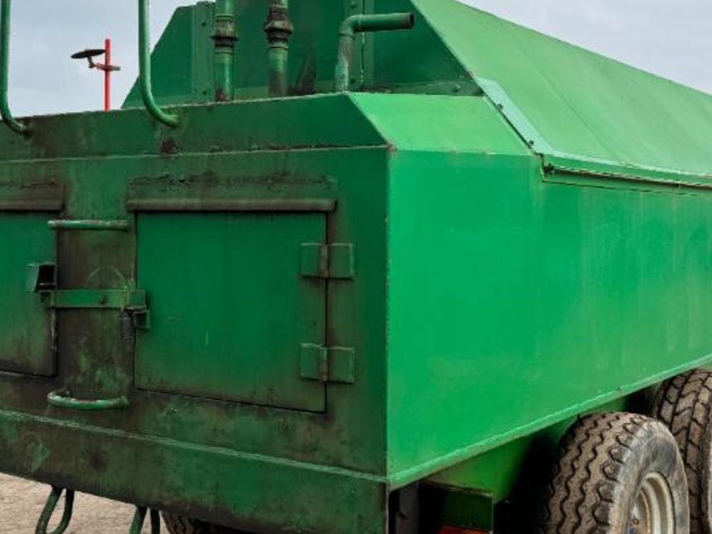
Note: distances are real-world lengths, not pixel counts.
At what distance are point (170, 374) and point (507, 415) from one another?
3.24 feet

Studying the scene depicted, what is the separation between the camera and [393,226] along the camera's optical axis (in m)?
2.49

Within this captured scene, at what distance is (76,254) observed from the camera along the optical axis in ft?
10.4

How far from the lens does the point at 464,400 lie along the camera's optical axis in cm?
275

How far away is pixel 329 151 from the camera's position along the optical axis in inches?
102

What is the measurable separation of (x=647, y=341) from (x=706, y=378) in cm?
73

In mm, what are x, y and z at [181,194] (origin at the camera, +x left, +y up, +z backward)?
(497, 210, -2918)

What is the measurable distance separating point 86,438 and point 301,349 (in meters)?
0.90

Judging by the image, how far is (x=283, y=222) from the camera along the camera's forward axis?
8.89 feet

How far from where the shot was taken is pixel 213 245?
2.86m

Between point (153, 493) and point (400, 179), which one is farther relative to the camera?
point (153, 493)

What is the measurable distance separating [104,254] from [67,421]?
0.55m

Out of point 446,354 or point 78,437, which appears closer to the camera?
point 446,354

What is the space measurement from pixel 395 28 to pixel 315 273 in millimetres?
973

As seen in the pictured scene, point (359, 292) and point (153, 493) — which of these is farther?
point (153, 493)

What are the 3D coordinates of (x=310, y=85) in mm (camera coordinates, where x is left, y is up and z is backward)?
(161, 650, -3596)

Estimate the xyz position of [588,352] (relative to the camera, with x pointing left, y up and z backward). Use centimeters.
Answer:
(-78, -29, -334)

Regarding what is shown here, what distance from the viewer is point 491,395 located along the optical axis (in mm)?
2847

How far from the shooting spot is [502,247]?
2851mm

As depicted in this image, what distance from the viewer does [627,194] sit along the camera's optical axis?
3.58 meters

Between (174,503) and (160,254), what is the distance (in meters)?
0.72
